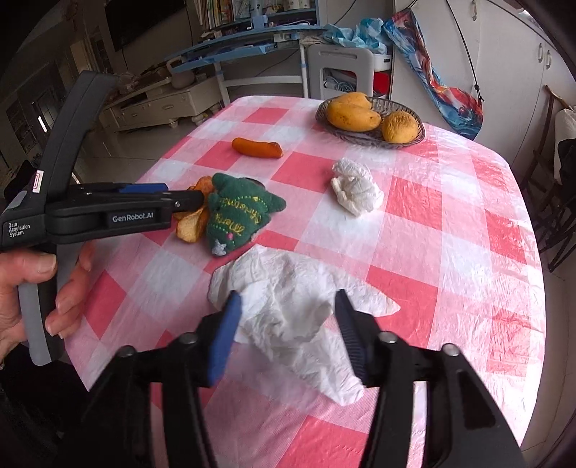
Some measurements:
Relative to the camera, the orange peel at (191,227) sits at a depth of 17.0 cm.
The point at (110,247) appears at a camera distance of 18.5 cm.
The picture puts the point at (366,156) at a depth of 22.2 cm.
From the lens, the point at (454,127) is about 71.2 cm away.
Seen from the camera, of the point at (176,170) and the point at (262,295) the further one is the point at (176,170).
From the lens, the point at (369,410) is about 9.4 cm away.
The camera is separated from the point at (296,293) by 13.6 cm.
